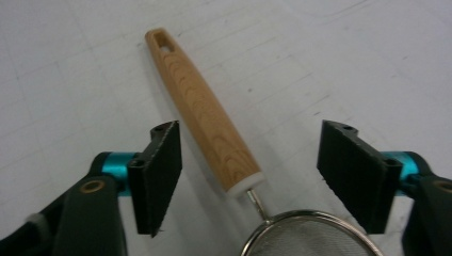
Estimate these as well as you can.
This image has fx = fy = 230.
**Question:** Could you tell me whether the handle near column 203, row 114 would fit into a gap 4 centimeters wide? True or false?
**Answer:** true

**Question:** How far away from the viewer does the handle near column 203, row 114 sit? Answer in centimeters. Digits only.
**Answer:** 11.8

